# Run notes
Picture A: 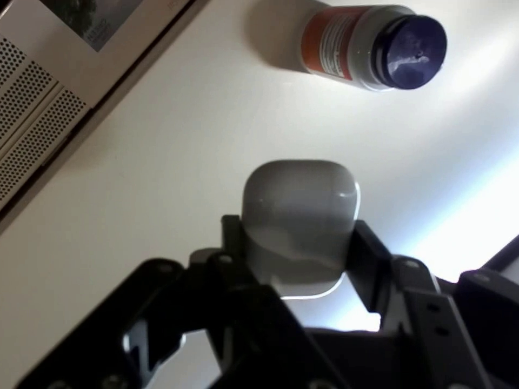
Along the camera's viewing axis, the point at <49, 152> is 17.1 in out.
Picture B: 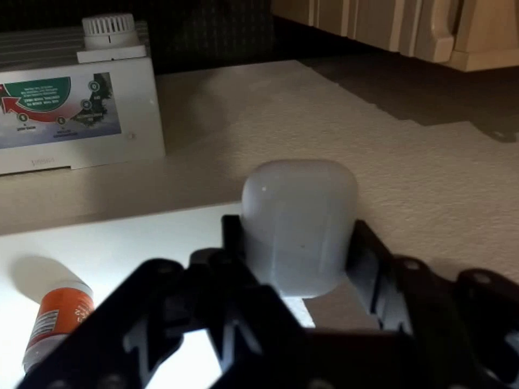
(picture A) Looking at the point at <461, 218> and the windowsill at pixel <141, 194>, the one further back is the point at <461, 218>.
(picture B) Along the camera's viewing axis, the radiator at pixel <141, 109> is 19.1 in out.
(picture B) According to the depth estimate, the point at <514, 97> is 29.5 in from the camera.
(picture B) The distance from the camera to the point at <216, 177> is 18.3 in.
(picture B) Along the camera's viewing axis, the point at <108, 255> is 14.6 in out.
